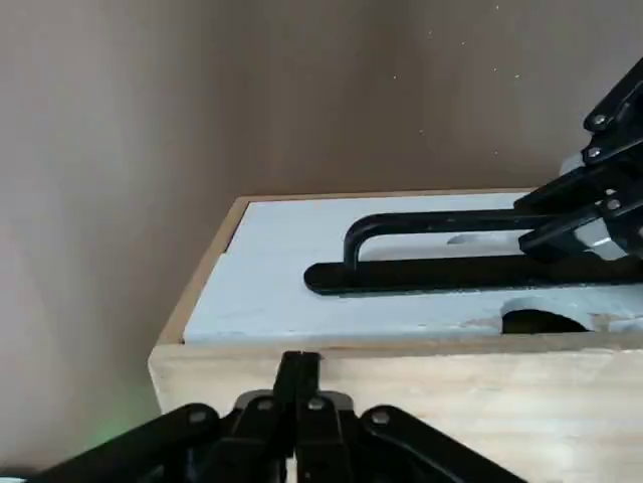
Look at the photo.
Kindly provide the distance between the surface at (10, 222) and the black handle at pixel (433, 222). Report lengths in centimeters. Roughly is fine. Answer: 38 centimeters
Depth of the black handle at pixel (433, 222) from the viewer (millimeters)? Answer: 179 millimeters
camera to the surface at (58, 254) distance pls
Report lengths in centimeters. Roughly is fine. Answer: 37 centimeters
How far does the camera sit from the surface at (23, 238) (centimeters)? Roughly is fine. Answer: 36 centimeters
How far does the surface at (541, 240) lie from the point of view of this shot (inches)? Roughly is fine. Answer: 7 inches
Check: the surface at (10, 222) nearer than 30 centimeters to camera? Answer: no
